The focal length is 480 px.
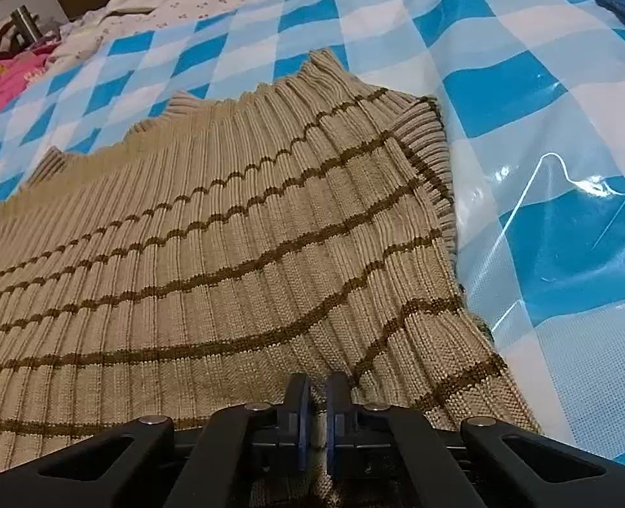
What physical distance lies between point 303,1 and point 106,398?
1.347 feet

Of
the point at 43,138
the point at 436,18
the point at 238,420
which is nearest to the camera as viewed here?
the point at 238,420

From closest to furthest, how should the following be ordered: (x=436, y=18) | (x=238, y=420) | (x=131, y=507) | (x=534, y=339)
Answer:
(x=131, y=507) < (x=238, y=420) < (x=534, y=339) < (x=436, y=18)

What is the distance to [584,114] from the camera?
0.17 meters

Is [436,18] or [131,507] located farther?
[436,18]

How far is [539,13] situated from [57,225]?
1.012ft

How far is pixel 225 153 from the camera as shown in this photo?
0.22m

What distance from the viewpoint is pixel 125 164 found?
27.1 cm

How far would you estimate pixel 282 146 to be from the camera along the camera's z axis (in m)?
0.21

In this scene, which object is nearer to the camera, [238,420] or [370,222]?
[238,420]

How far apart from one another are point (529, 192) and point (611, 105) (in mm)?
63

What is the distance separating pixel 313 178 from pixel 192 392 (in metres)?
0.10

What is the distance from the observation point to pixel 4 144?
498mm

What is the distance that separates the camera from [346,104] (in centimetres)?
21.5

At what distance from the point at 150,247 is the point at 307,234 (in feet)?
0.21

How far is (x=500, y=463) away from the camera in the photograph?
0.07 m

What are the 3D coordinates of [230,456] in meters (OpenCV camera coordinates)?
(-0.014, 0.034, 0.074)

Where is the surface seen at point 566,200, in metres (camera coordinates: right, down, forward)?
(0.092, -0.020, 0.156)

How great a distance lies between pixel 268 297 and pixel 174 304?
34 mm

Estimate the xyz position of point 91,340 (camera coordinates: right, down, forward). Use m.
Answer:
(-0.082, 0.031, 0.161)

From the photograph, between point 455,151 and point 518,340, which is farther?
point 455,151

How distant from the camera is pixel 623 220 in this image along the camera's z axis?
14.0 centimetres

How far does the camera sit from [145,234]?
0.645 feet
